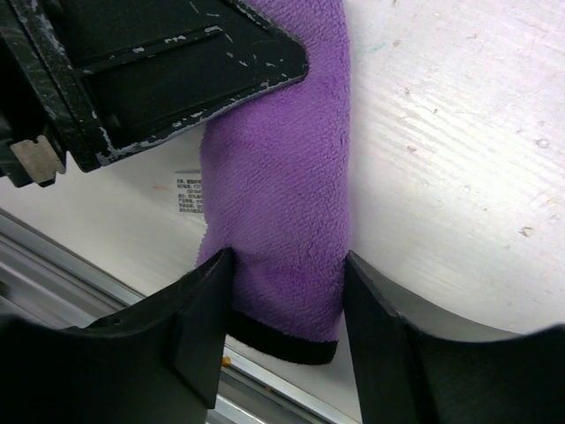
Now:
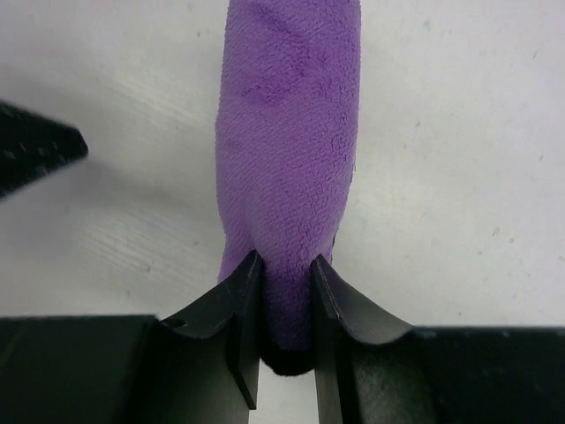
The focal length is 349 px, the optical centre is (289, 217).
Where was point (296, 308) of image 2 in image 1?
moved
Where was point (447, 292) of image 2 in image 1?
out of view
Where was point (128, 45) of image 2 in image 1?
out of view
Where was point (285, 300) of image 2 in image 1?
moved
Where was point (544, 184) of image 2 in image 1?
out of view
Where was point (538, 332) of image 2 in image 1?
on the gripper
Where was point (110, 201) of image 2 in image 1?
out of view
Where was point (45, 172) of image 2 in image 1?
moved
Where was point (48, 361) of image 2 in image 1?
on the gripper
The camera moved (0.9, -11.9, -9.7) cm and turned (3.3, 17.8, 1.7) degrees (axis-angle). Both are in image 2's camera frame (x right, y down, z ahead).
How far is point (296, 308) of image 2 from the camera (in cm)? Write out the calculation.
Same point in image 1: it moved, so can't triangulate
Depth ≈ 12.5 cm
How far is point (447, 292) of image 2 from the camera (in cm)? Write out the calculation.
Same point in image 1: out of view, so can't triangulate
Depth ≈ 26.5 cm
